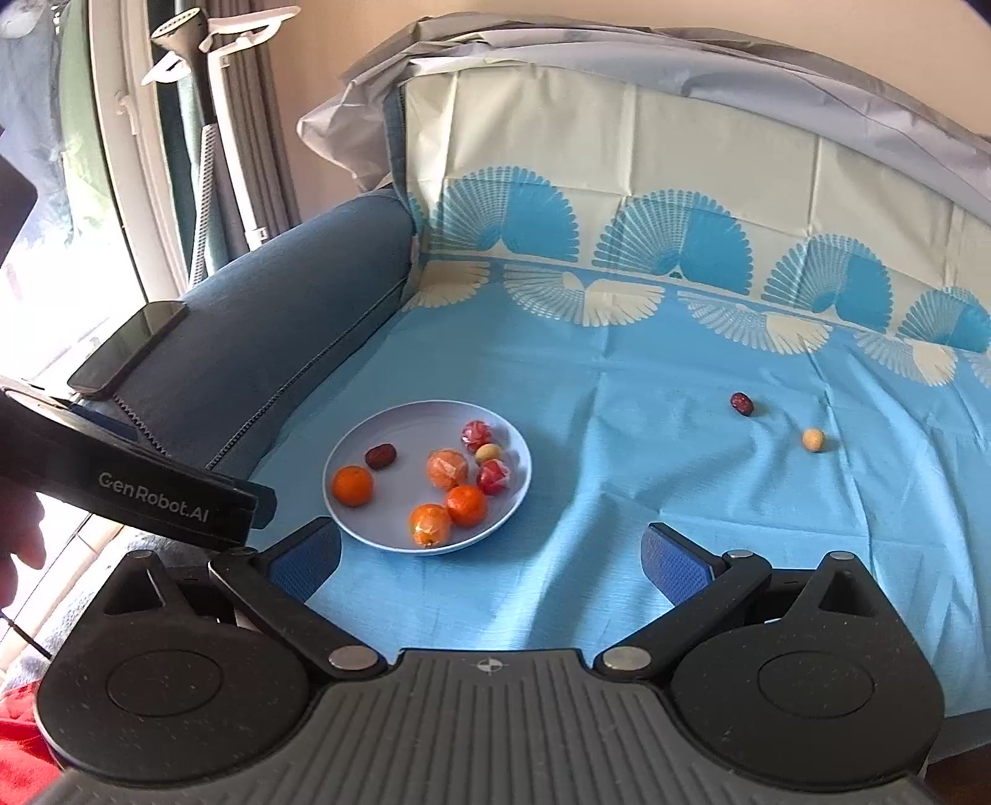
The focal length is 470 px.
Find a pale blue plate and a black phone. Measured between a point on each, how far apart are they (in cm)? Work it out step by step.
Pale blue plate: at (418, 428), depth ≈ 49.5 cm
Black phone: at (149, 325), depth ≈ 39.9 cm
Difference in the image plane ≈ 31.6 cm
Depth difference = 49.5 - 39.9 = 9.6 cm
Distance = sqrt(difference in the image plane^2 + depth difference^2) = sqrt(31.6^2 + 9.6^2) = 33.0 cm
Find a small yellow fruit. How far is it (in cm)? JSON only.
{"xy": [813, 437], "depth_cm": 43.4}
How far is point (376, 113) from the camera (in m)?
0.716
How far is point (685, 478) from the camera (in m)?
0.426
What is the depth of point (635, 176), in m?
0.655
